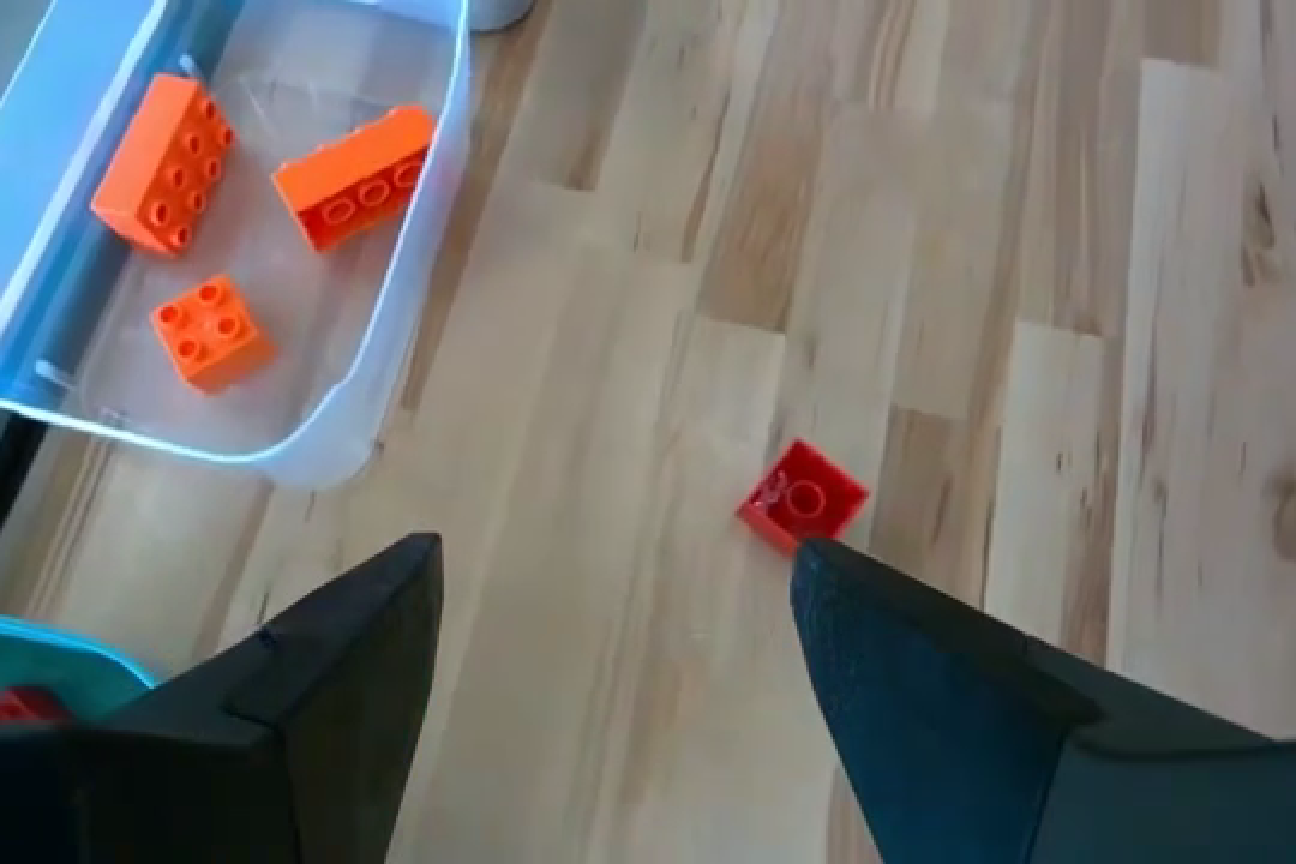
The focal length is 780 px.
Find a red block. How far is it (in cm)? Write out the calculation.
Location: (805, 502)
Edges: (771, 542), (835, 466)
Span in pixels = √((835 − 771)² + (542 − 466)²) = 99 px
True span ≈ 3.5 cm
Distance = focal length × true span ÷ span in pixels = 780 × 3.5 ÷ 99 = 27.6 cm
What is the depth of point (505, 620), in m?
0.280
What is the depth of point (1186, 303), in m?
0.312
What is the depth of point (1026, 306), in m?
0.312
